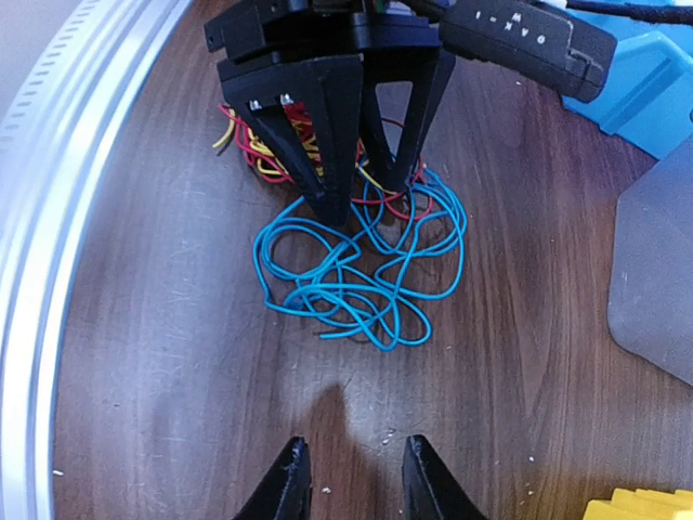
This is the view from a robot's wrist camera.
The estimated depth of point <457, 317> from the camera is 19.5 cm.
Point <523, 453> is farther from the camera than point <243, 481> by 2.3 cm.
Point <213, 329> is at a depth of 17.4 cm.
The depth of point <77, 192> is 18.1 cm.
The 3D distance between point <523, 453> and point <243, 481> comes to 15.5 cm.
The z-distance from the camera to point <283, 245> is 19.3 cm.
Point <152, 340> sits 16.7 cm from the camera.
